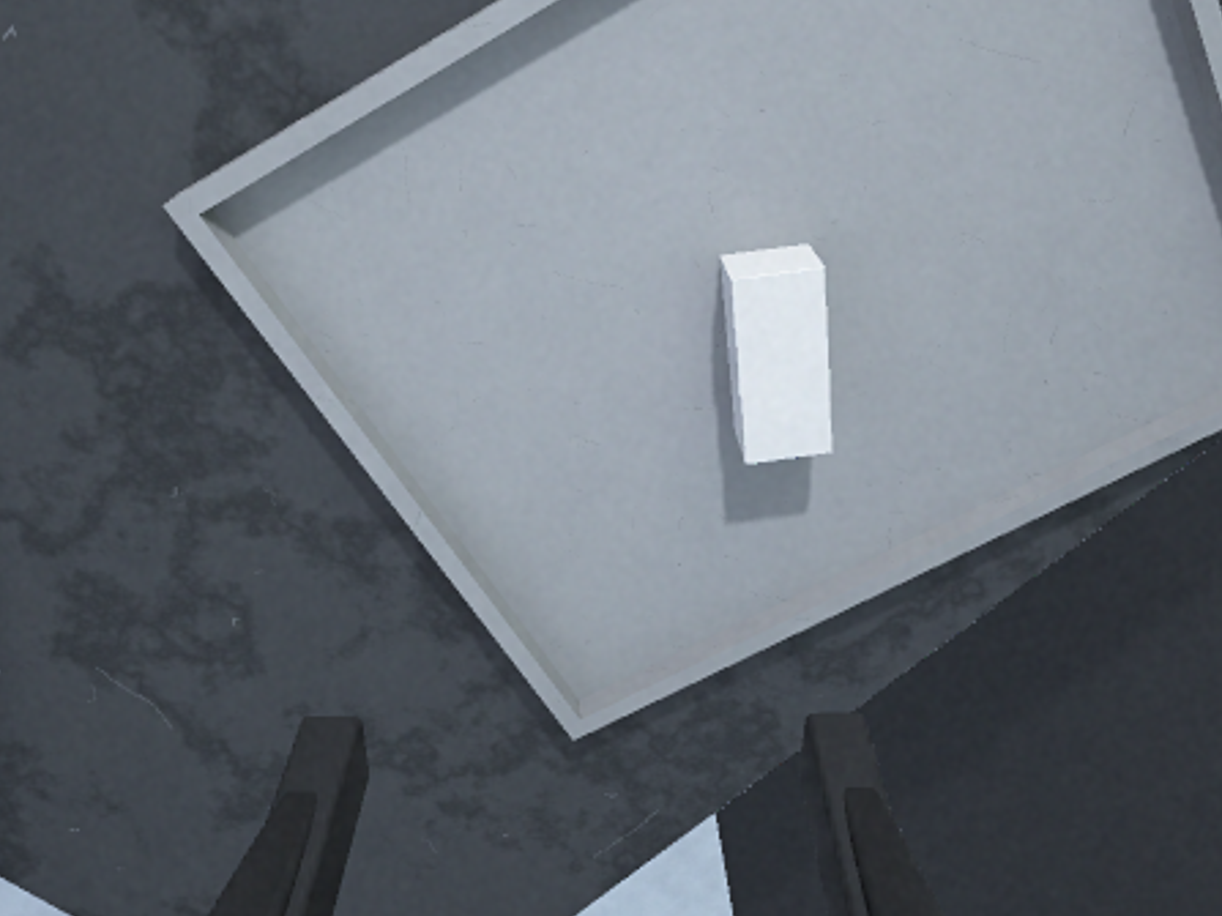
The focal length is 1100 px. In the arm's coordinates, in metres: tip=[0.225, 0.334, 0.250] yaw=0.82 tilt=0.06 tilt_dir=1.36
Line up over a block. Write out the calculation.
Block: pixel (777, 351)
Going straight down, the gripper lands at: (566, 222)
Error right in the image ≈ 0.065 m
Error up in the image ≈ -0.036 m
Image right, in the arm's axes = (cos(yaw), sin(yaw)) = (cos(0.82), sin(0.82)) = (0.682, 0.731)
Image up, in the arm's axes = (-sin(yaw), cos(yaw)) = (-0.731, 0.682)
Move = error right × image right + error up × image up = 0.065 × (0.682, 0.731) + (-0.036) × (-0.731, 0.682) = (0.071, 0.023) m
New position = tip + move = (0.225, 0.334) + (0.071, 0.023) = (0.296, 0.357) m
Length of the move = √(0.071² + 0.023²) = 0.075 m
Lined up already (within 0.02 m)? 0.075 ≥ 0.02, so no
